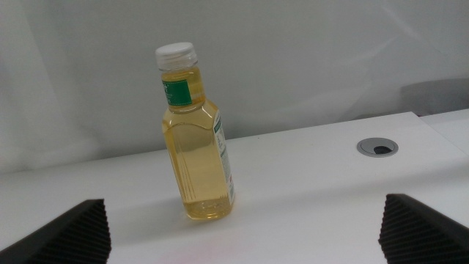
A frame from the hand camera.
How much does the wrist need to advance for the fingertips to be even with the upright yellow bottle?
approx. 0.214 meters
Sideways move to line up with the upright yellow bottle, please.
left 0.045 meters
